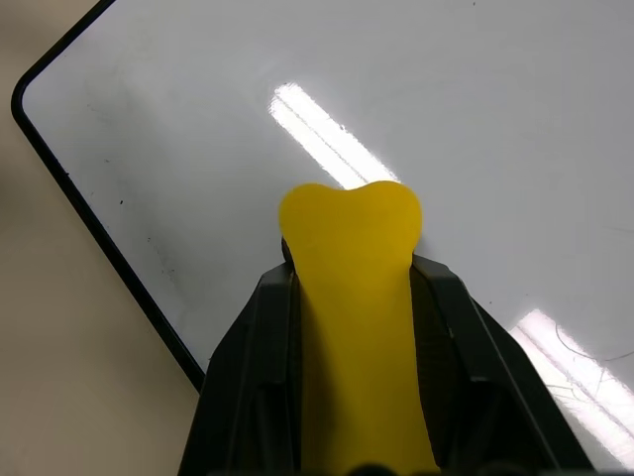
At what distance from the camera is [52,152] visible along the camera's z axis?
5.27 inches

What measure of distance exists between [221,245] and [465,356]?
7.8 cm

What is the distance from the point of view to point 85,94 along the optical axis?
138 mm

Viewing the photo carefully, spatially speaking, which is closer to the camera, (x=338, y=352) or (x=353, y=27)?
(x=338, y=352)

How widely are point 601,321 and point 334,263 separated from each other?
0.229 ft

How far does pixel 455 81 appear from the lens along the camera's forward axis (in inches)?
4.65

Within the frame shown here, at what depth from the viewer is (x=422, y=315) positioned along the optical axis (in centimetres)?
8.2

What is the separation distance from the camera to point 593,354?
96 mm

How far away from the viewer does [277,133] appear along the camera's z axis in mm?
126

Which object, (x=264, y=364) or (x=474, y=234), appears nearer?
(x=264, y=364)

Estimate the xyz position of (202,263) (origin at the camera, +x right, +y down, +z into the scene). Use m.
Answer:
(-0.033, 0.008, 0.119)

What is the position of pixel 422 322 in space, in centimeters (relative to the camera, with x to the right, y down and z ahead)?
(2.3, 1.8, 8.1)

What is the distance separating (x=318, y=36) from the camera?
0.13 m

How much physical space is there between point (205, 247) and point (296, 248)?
0.04 metres

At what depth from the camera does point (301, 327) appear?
0.286 ft

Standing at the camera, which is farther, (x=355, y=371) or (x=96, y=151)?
(x=96, y=151)

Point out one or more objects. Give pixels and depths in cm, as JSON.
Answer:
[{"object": "eraser", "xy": [349, 228], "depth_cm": 9.2}, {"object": "faint thin curl", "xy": [562, 341], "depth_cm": 9.9}]

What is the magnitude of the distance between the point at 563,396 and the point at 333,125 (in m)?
0.10
